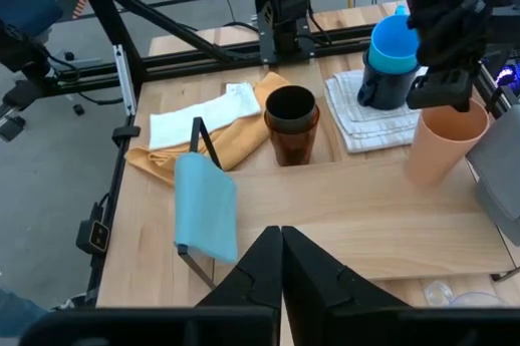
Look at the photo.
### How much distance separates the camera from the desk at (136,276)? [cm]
52.8 centimetres

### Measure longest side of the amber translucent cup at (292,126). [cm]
13.4 centimetres

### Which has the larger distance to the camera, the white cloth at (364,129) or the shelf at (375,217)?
The white cloth

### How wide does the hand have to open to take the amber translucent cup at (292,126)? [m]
0.079 metres

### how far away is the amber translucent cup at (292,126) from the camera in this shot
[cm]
49.6 centimetres

